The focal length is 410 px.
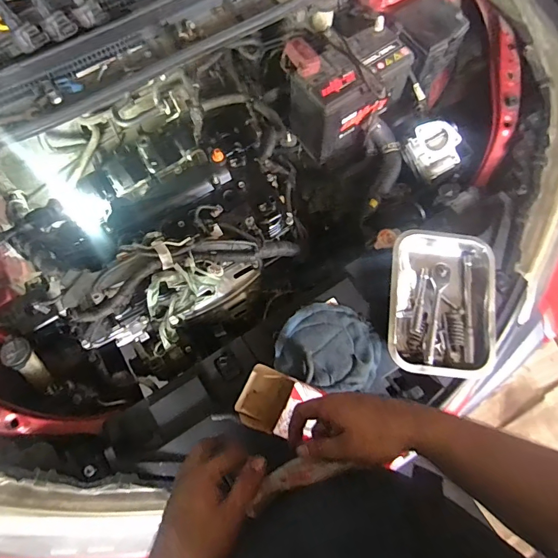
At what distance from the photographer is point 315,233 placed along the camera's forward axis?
1137 millimetres

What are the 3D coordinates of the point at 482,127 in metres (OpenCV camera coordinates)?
(0.516, -0.386, 1.047)

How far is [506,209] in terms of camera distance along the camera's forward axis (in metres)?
0.825

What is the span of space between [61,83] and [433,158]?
753mm

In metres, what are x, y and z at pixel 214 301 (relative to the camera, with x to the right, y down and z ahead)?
(-0.142, 0.050, 0.903)

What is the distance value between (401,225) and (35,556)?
0.895 m

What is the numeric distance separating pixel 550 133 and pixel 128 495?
104.7 centimetres

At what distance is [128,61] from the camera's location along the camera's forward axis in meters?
0.737

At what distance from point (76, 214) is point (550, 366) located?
70.65 inches

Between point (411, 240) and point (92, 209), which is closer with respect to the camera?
point (411, 240)

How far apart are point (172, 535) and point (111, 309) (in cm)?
40.3

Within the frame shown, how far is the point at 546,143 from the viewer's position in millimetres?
834

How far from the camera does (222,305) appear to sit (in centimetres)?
91.8

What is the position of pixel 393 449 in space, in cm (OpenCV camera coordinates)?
(10.7, 16.0, 38.7)

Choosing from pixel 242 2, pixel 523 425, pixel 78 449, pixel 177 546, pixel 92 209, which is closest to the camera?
pixel 177 546

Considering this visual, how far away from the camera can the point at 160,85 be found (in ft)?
2.958

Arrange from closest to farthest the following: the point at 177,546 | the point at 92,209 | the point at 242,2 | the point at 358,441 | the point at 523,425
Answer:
the point at 177,546
the point at 358,441
the point at 242,2
the point at 92,209
the point at 523,425

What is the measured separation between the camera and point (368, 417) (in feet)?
1.287

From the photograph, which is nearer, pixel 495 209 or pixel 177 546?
pixel 177 546

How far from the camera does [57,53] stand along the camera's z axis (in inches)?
27.38

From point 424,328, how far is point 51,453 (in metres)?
0.684

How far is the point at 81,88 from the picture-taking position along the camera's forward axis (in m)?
0.732

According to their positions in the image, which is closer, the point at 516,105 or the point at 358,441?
the point at 358,441
